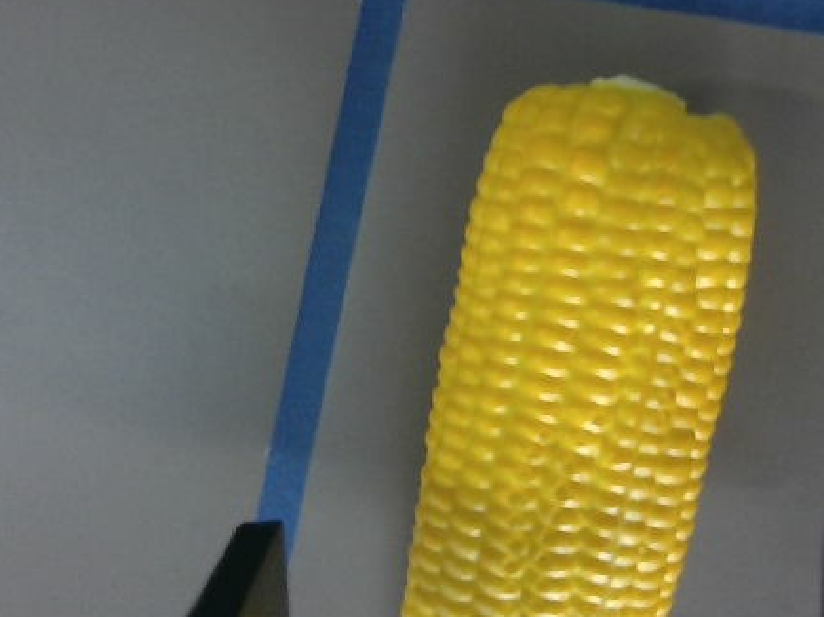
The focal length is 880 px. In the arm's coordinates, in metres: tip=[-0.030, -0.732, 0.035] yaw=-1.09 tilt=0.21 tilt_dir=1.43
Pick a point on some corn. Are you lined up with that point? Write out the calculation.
Corn: pixel (598, 372)
Going straight down, the gripper lands at: (547, 538)
Error right in the picture ≈ 0.009 m
Error up in the picture ≈ 0.032 m
Picture right, in the arm's axes = (cos(yaw), sin(yaw)) = (cos(-1.09), sin(-1.09)) = (0.462, -0.887)
Picture up, in the arm's axes = (-sin(yaw), cos(yaw)) = (0.887, 0.462)
Move = error right × picture right + error up × picture up = 0.009 × (0.462, -0.887) + 0.032 × (0.887, 0.462) = (0.033, 0.007) m
Target = tip + move = (-0.030, -0.732) + (0.033, 0.007) = (0.003, -0.725) m
Distance to move = √(0.033² + 0.007²) = 0.034 m
Lined up (within 0.02 m)? 0.034 ≥ 0.02, so no
